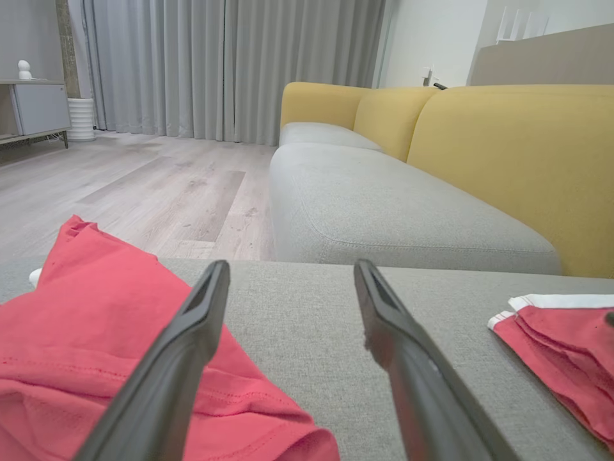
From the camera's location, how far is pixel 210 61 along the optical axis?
3.214 meters

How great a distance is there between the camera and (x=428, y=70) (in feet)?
7.155

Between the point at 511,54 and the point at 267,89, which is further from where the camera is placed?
the point at 267,89

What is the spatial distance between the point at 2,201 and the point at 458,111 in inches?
78.78

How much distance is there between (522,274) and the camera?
427 millimetres

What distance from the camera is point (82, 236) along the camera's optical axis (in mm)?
246

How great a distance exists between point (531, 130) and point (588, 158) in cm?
20.1

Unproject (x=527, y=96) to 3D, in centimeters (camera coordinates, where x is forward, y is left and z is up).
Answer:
(92.0, -62.9, 38.3)

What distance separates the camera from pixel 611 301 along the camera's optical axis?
272 millimetres

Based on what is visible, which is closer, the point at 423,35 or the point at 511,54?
the point at 511,54

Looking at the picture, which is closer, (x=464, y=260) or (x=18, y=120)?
(x=464, y=260)

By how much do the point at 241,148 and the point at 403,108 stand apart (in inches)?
74.30

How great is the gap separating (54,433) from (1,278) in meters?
0.292

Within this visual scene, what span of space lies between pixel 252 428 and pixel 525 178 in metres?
0.948

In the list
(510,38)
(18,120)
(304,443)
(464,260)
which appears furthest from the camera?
(18,120)

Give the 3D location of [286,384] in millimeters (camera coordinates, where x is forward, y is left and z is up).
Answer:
(211, 14, -107)

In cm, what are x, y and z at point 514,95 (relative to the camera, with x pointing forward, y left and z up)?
(96.9, -62.4, 40.7)

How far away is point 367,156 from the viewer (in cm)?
123.8

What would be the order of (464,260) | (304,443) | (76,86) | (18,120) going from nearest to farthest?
1. (304,443)
2. (464,260)
3. (18,120)
4. (76,86)

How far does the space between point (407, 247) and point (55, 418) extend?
1.881 ft

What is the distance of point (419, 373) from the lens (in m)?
0.068

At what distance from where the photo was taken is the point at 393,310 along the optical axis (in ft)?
0.281

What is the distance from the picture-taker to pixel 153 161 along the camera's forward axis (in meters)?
2.279
